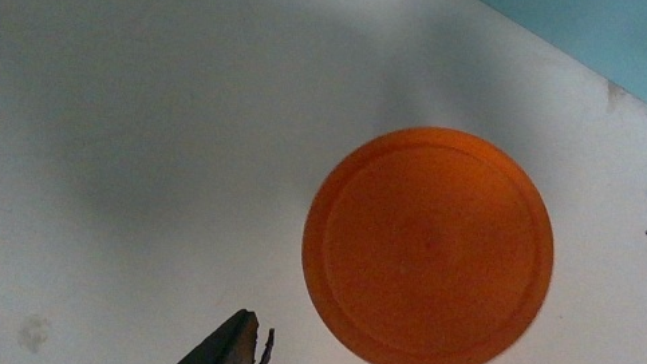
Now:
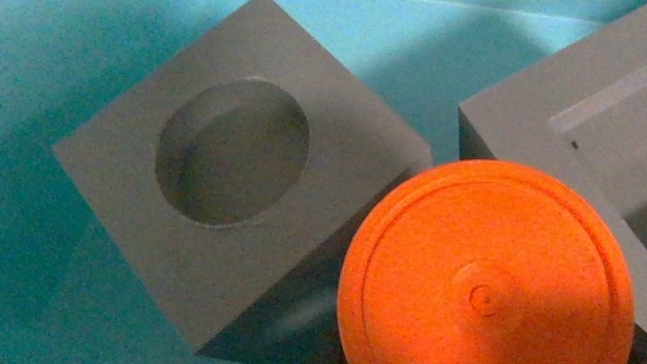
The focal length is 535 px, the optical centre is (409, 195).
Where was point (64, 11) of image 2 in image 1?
out of view
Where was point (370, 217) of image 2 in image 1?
moved
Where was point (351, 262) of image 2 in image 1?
moved
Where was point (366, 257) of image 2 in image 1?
moved
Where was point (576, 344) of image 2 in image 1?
moved
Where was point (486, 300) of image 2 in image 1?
moved
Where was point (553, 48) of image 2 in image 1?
out of view
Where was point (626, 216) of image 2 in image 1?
out of view
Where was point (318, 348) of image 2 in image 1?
on the gripper
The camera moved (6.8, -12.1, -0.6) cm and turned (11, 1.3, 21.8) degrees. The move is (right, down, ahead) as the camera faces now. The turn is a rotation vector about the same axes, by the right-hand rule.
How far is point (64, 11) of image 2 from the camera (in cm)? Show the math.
Match in image 1: out of view, so can't triangulate
Estimated depth ≈ 22.2 cm
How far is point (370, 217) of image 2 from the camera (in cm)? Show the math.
Match in image 1: it moved, so can't triangulate
Estimated depth ≈ 8.8 cm
